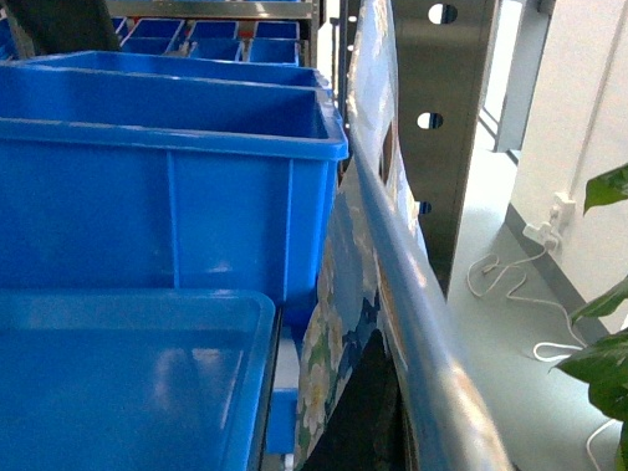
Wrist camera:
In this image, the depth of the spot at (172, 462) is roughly 0.32 m.
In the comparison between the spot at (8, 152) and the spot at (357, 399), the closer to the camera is the spot at (357, 399).
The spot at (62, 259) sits 0.45 m from the camera.
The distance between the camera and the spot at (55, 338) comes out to 0.43 m.
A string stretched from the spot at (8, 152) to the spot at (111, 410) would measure 0.22 m.
